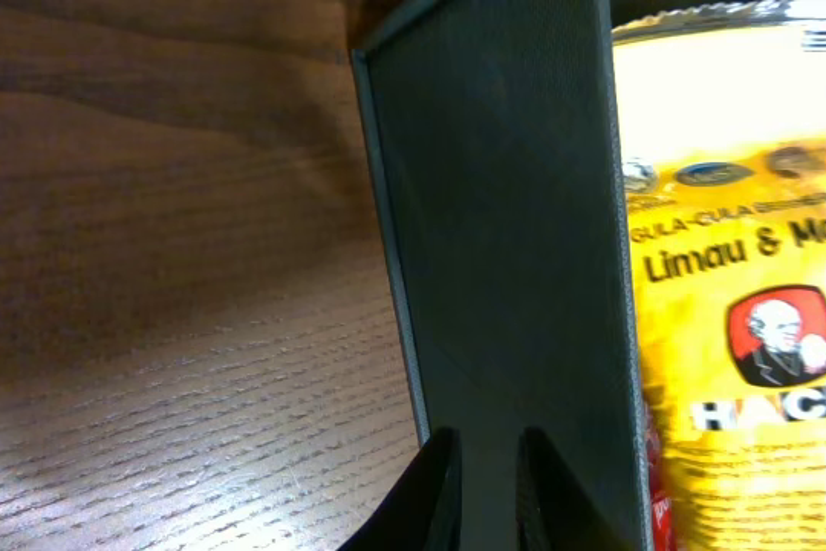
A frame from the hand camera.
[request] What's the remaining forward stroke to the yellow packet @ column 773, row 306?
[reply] About 1.1 inches.
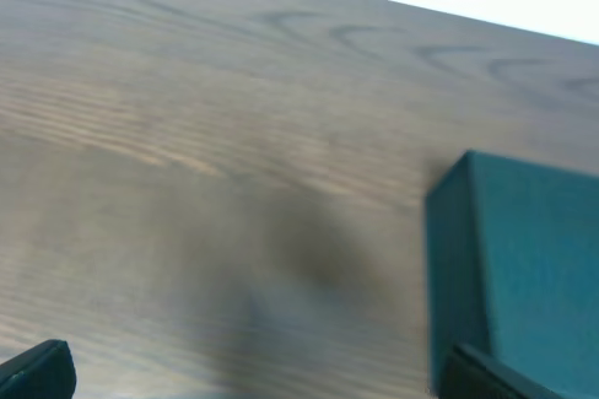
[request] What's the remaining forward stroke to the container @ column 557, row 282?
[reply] About 5.9 inches.
